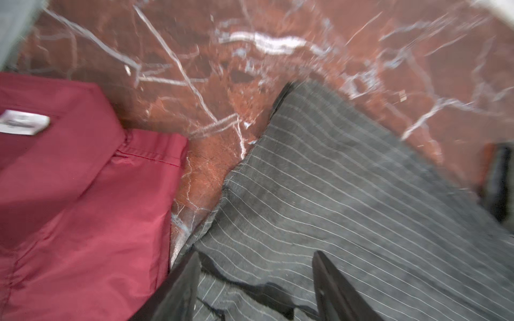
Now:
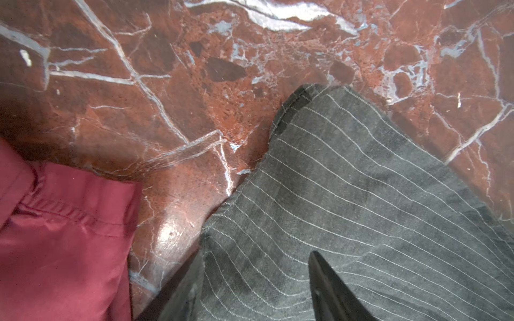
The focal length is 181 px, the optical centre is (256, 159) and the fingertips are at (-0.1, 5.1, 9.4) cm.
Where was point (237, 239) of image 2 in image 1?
[248, 187]
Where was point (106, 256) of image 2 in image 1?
[169, 176]
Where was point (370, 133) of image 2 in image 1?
[335, 109]
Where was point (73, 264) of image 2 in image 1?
[148, 183]
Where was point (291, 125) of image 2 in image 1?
[282, 104]
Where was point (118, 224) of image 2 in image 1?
[178, 158]
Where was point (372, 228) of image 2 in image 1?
[345, 180]
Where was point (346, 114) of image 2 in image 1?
[317, 96]
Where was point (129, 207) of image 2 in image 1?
[183, 151]
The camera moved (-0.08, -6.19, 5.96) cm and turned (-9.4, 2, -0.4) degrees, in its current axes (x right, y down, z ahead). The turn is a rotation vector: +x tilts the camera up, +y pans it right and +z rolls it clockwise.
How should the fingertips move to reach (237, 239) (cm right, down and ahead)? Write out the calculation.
In image 1: (248, 187)
Lens distortion: small
Without the rotation = (248, 187) rotated by (9.4, -2, 0.4) degrees = (242, 157)
Shift in y = 157 - 239 = -82 px
Pixels from centre = 157 - 159 = -2 px
Depth = (focal length * move down - pixels from centre * move ahead) / shift = (181 * (-6.19) - (-2) * 5.96) / (-82) = (-1120.39 - (-11.92)) / (-82) = -1108.47 / (-82) = 13.5 cm
Right of the camera ~ -1.4 cm
Down from the camera ~ 5.5 cm
From the fingertips = (right, down, depth) - fingertips = (-1.4, 5.5, 13.5) - (-0.1, 5.1, 9.4) = (-1.3, 0.4, 4.1) cm
Would the fingertips close on that exact spot? no
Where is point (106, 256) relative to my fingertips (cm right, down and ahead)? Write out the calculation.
In image 1: (169, 176)
Lens distortion: small
Without the rotation = (169, 176) rotated by (9.4, -2, 0.4) degrees = (161, 146)
Shift in y = 146 - 256 = -110 px
Pixels from centre = 146 - 159 = -13 px
Depth = (focal length * move down - pixels from centre * move ahead) / shift = (181 * (-6.19) - (-13) * 5.96) / (-110) = (-1120.39 - (-77.48)) / (-110) = -1042.91 / (-110) = 9.5 cm
Right of the camera ~ -7.9 cm
Down from the camera ~ 4.7 cm
From the fingertips = (right, down, depth) - fingertips = (-7.9, 4.7, 9.5) - (-0.1, 5.1, 9.4) = (-7.8, -0.4, 0.1) cm
Would the fingertips close on that exact spot? no
